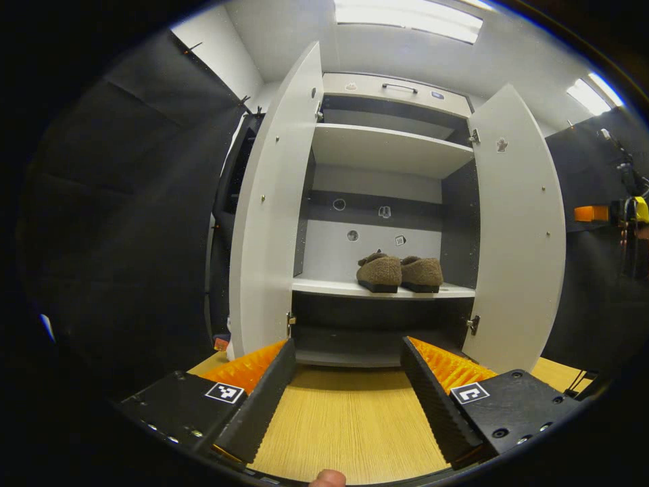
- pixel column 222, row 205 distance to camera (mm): 1016
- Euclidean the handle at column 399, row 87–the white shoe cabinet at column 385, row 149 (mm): 275
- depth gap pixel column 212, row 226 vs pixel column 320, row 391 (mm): 585
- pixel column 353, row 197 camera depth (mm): 732
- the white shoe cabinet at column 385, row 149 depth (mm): 567
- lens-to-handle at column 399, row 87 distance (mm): 495
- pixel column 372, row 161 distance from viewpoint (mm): 664
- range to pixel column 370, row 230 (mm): 731
